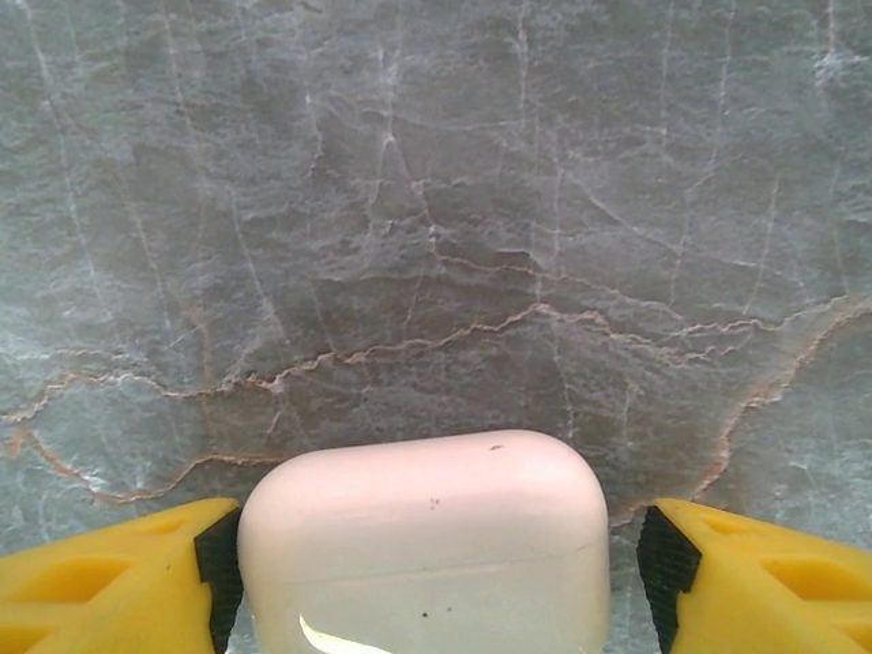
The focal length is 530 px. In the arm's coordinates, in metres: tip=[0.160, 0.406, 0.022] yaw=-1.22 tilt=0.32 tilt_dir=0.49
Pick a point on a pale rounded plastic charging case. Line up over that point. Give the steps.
Pale rounded plastic charging case: at (423, 504)
Going straight down, the gripper lands at: (443, 522)
Error right in the image ≈ -0.002 m
Error up in the image ≈ 0.011 m
Image right, in the arm's axes = (cos(yaw), sin(yaw)) = (cos(-1.22), sin(-1.22)) = (0.344, -0.939)
Image up, in the arm's axes = (-sin(yaw), cos(yaw)) = (0.939, 0.344)
Move = error right · image right + error up · image up = -0.002 · (0.344, -0.939) + 0.011 · (0.939, 0.344) = (0.010, 0.006) m
Goal = tip + move = (0.160, 0.406) + (0.010, 0.006) = (0.170, 0.412) m
Length of the move = √(0.010² + 0.006²) = 0.012 m
Lined up before the move (within 0.02 m)? 0.012 < 0.02, so yes
